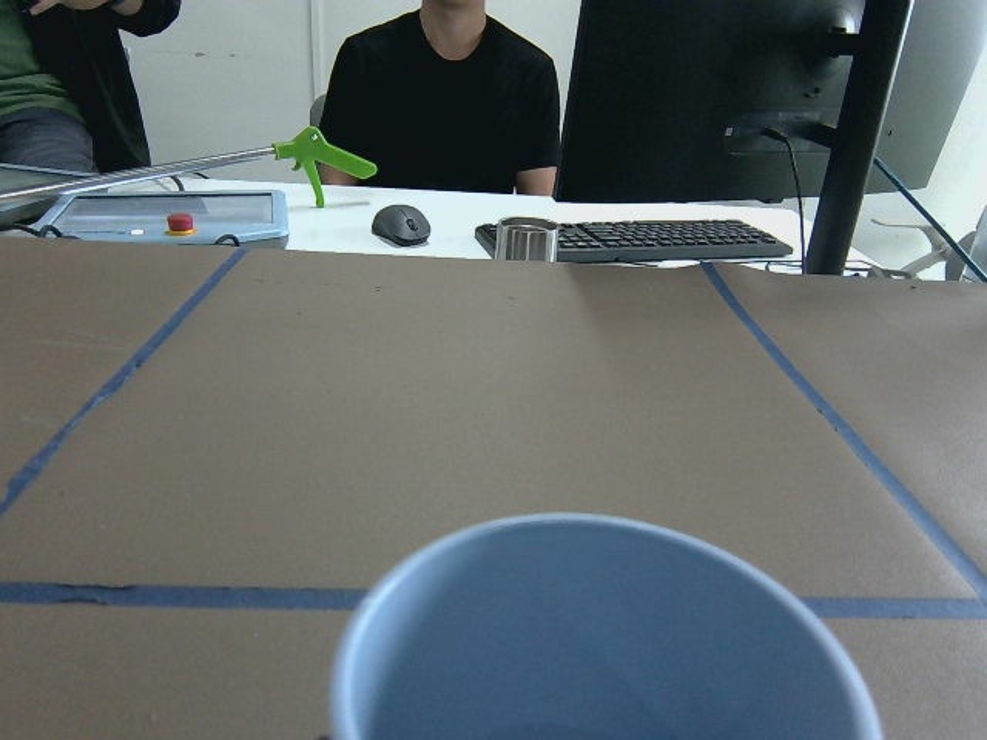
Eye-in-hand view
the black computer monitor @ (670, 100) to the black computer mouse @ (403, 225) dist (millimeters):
439
